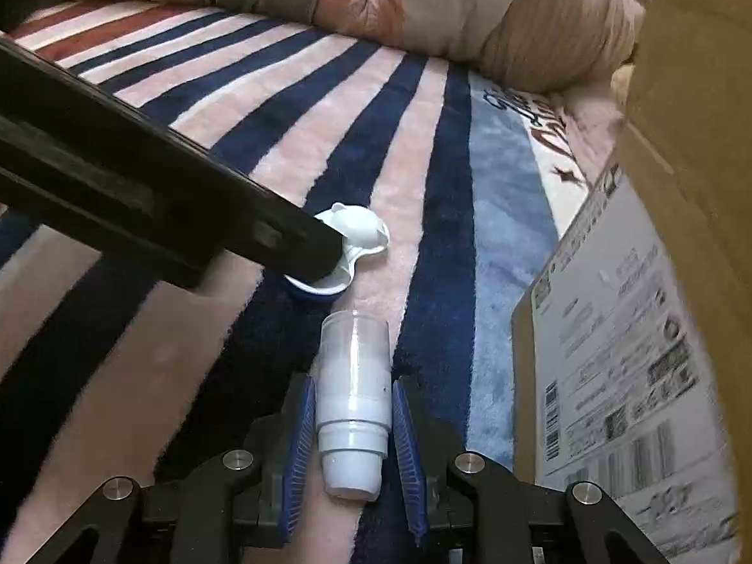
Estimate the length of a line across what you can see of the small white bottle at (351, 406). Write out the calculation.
Real size: about 2.2 cm
Edges: (314, 408), (392, 404)
Apparent size = sqrt((392 - 314)^2 + (408 - 404)^2) = 78 px
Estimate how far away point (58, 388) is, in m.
0.104
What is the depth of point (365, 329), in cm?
11.9
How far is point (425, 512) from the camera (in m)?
0.068
